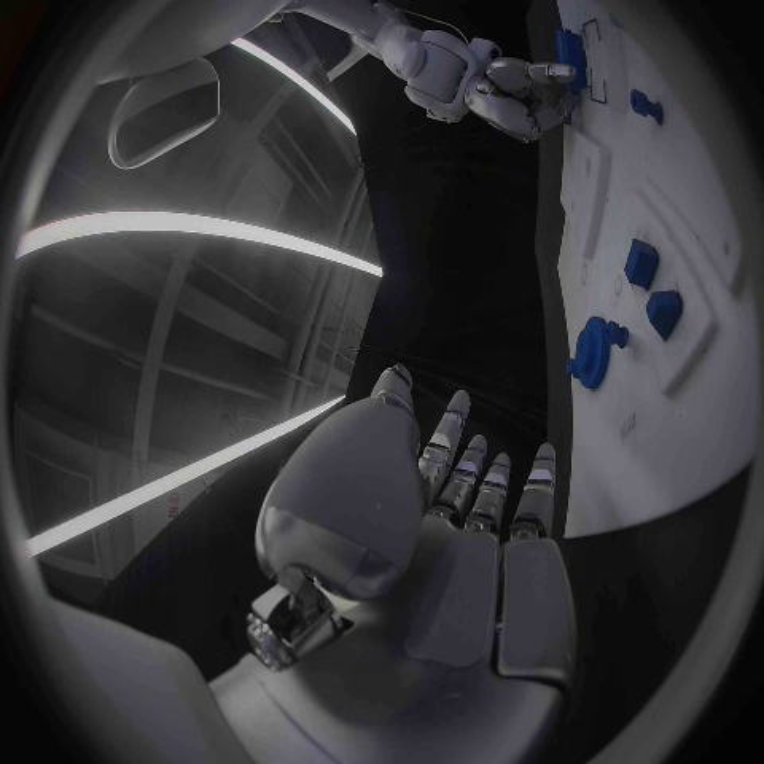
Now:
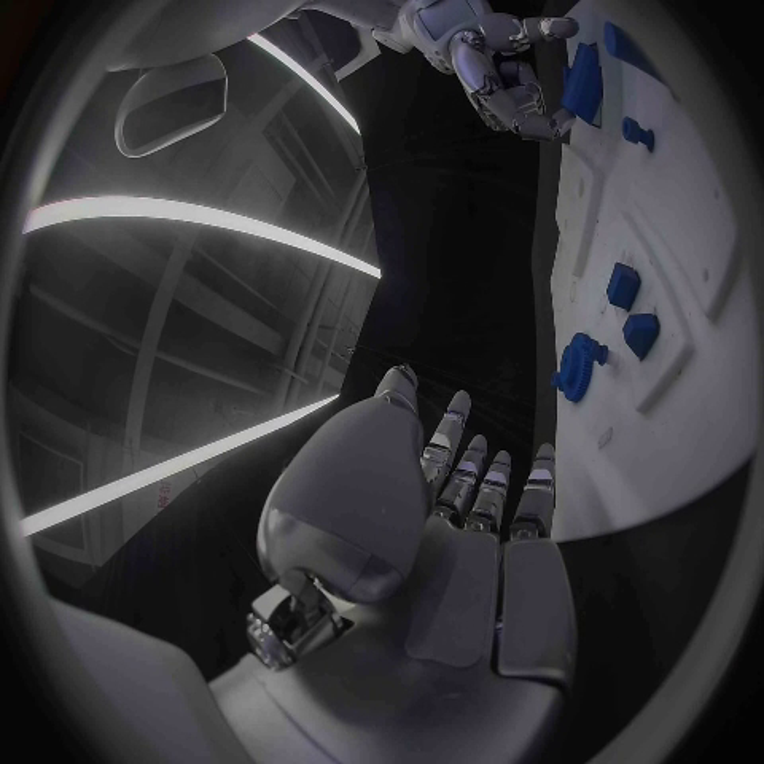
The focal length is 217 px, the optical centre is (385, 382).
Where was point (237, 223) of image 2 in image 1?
[236, 230]
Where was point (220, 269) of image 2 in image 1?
[221, 278]
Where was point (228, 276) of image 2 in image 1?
[229, 284]
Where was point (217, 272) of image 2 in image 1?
[218, 281]
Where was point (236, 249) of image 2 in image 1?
[236, 256]
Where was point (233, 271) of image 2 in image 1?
[234, 279]
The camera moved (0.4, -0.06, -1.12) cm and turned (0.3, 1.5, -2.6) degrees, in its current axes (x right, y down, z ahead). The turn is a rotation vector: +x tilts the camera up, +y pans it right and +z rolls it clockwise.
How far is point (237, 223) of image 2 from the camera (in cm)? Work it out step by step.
Match in image 1: (236, 230)
Lens distortion: too large to triangulate
Depth by eye ≈ 119.1 cm
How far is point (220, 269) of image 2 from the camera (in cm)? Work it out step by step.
Match in image 1: (221, 278)
Lens distortion: too large to triangulate
Depth by eye ≈ 174.5 cm
